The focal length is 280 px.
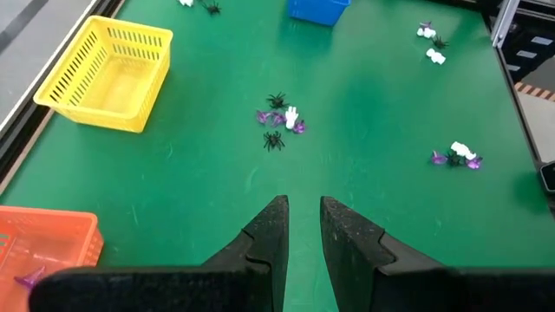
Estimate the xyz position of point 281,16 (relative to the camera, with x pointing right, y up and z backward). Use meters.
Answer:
(0.003, 0.267, -0.521)

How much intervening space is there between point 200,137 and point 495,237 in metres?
0.42

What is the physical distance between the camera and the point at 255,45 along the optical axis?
0.48 m

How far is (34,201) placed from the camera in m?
0.32

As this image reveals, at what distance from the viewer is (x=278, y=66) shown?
46.2cm

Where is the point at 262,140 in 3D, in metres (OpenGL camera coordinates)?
(-0.024, 0.025, -0.394)

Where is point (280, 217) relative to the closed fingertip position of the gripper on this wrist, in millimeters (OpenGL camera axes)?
(-10, 2, 26)

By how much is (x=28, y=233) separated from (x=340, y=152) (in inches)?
14.92

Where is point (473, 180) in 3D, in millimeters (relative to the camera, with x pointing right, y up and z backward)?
(290, -33, -417)

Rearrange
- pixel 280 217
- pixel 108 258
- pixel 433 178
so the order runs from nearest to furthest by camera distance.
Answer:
pixel 280 217 < pixel 108 258 < pixel 433 178

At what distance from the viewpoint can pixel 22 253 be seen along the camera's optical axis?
0.29 meters

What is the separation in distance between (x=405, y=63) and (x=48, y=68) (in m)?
0.57

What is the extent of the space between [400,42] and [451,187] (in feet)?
0.98

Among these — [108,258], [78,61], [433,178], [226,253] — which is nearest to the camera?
[226,253]

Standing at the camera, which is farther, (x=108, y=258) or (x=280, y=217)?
(x=108, y=258)

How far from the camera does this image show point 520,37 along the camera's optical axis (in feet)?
2.18

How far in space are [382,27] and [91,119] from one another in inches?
20.74

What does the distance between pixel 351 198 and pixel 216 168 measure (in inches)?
7.21

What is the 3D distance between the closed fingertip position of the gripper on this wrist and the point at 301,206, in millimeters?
253

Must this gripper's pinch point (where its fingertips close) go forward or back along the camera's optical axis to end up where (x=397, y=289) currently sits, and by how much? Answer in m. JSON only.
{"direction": "back", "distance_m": 0.060}

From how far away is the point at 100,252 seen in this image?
302mm

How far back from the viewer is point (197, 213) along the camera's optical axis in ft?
1.10

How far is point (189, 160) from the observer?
0.36 meters

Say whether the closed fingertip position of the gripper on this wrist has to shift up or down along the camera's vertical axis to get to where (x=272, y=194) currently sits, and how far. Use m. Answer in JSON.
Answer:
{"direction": "down", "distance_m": 0.027}

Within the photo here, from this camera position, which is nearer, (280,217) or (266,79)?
(280,217)

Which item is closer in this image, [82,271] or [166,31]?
[82,271]

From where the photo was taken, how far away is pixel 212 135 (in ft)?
1.27
